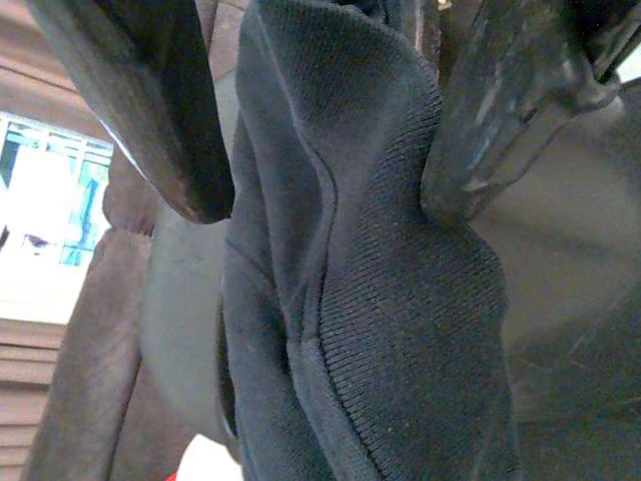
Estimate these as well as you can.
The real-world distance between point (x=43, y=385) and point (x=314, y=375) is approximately 132.9 centimetres.
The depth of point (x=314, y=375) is 8.8 centimetres.
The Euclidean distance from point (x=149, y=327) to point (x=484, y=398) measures 39.4 centimetres.
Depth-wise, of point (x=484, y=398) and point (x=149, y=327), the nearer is point (x=484, y=398).
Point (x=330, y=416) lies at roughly 8.4 centimetres from the camera.
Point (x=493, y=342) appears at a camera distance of 10.2 centimetres.
